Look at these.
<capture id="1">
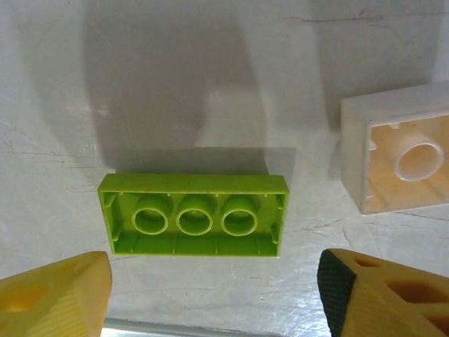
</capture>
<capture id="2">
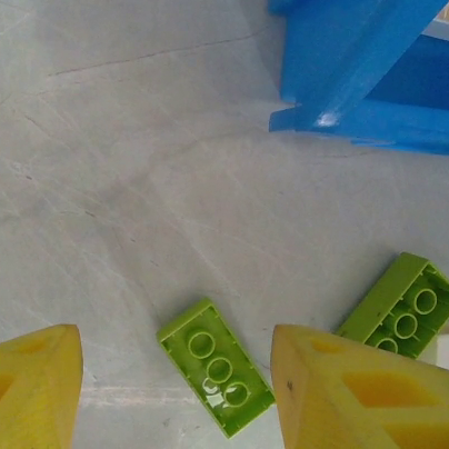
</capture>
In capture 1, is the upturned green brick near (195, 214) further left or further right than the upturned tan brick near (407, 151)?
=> left
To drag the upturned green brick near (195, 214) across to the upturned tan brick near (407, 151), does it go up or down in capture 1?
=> up
